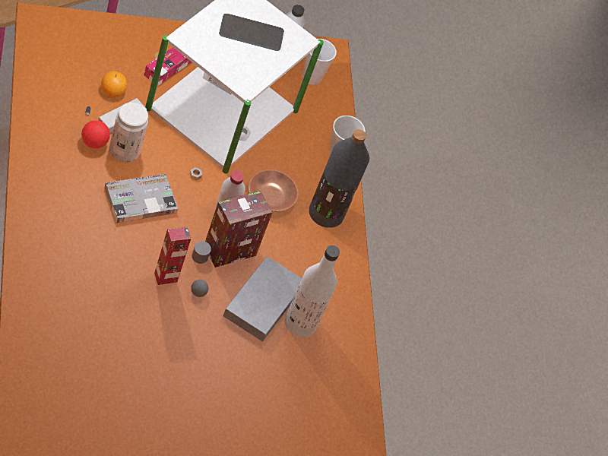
* **point [237, 159] distance from viewpoint (m):** 4.00
* **more distant of the box near [172, 255] / point [377, 324]:** point [377, 324]
* **real distance the bottle near [313, 296] to the bowl near [275, 188] (m):** 0.44
* **sensor-to-bottle near [313, 296] distance (m):** 3.63
* **point [374, 20]/the phone near [251, 32] farther from lens:** point [374, 20]
* **distance camera to the bowl near [275, 188] (m):** 3.98
* **point [256, 100] z distance from camera (m):** 4.11
* **point [305, 320] ↔ point [237, 159] distance (m):** 0.50
